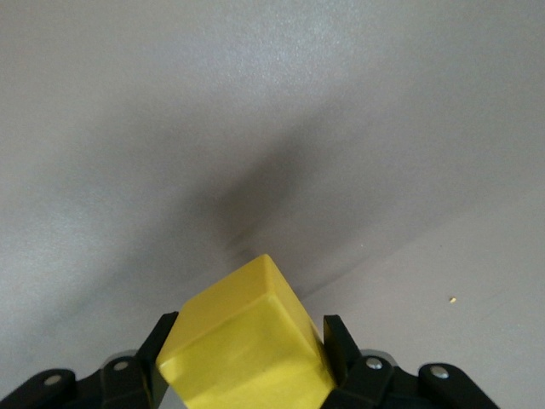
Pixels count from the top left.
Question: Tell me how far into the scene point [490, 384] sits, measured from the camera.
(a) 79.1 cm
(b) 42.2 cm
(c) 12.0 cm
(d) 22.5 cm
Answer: (d) 22.5 cm

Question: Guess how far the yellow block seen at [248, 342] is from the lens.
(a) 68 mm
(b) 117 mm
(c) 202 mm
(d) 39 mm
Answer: (b) 117 mm

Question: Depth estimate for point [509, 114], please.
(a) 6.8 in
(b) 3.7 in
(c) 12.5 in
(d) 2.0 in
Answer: (a) 6.8 in

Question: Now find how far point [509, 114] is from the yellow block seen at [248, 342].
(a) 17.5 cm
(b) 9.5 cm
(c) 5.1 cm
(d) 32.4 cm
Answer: (a) 17.5 cm

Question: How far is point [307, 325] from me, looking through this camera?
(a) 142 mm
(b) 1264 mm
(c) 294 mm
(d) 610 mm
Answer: (a) 142 mm

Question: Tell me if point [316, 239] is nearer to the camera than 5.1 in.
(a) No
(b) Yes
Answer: (a) No

